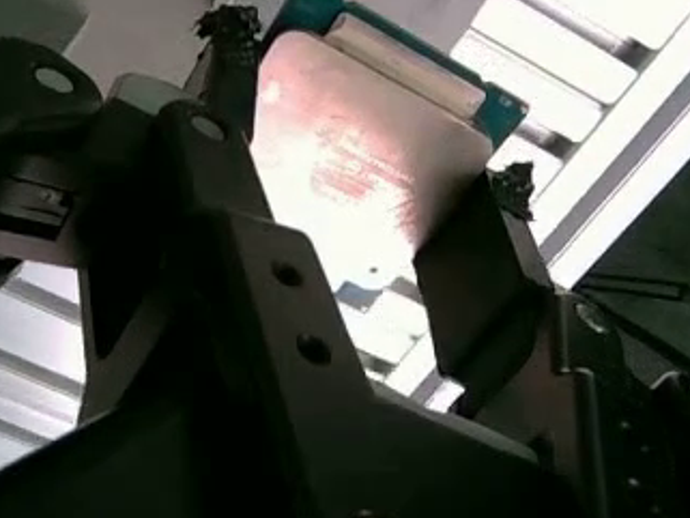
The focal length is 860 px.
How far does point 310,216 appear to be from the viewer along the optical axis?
147mm

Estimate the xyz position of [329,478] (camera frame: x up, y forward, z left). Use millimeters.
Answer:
(-17, 67, 1)

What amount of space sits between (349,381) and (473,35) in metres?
0.224

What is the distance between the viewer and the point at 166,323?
9.1 cm

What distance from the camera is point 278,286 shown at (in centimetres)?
8.4

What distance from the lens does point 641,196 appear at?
31.5 cm

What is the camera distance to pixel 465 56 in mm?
285

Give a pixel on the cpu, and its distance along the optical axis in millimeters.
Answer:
(362, 149), 142 millimeters

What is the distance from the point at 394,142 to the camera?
14.2 cm

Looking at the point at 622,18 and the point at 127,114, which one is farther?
the point at 622,18

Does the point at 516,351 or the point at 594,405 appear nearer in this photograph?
the point at 594,405

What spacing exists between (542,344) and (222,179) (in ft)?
0.159

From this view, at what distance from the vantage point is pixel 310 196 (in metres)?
0.145

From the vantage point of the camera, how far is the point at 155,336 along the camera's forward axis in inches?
3.63

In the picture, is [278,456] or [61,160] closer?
[278,456]

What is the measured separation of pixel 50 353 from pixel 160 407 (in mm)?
305

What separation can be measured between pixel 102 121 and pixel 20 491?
0.184 feet

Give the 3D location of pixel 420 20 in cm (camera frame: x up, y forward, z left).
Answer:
(7.6, 26.8, -2.4)
